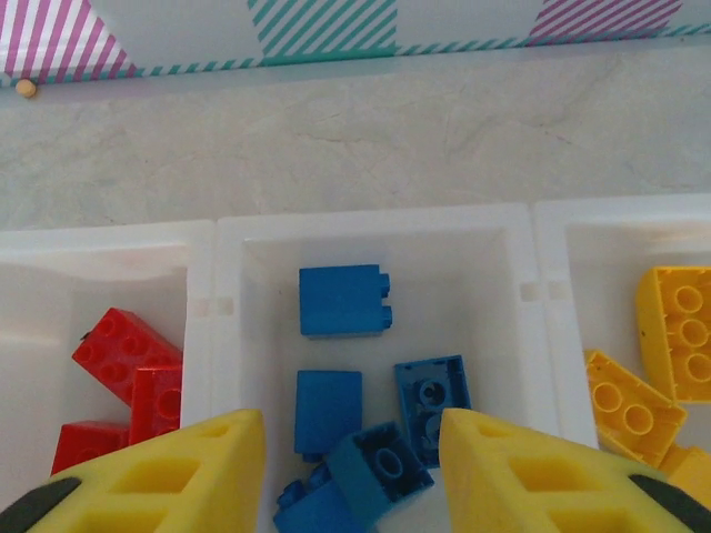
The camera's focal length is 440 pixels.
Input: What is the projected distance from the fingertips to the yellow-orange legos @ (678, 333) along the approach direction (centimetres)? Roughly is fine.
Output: 10
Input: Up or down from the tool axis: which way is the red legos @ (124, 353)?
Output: down
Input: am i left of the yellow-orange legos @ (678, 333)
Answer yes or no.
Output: yes
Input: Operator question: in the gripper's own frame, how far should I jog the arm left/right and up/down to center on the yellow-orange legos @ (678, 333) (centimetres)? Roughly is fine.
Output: 15 to the right, then 4 down
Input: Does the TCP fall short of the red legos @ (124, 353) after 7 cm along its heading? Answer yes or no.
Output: yes
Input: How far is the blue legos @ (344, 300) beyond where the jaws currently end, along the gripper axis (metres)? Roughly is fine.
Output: 0.11
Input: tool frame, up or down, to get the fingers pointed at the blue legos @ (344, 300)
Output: down
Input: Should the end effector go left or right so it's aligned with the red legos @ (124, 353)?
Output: left
